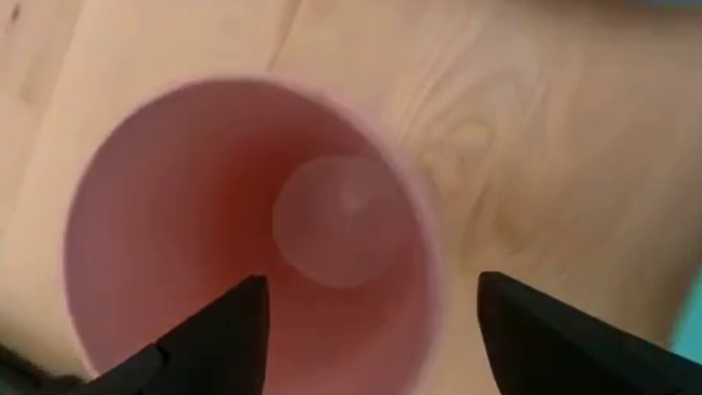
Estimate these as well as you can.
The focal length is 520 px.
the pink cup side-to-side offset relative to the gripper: 1.5 inches left
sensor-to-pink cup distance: 7.0 inches
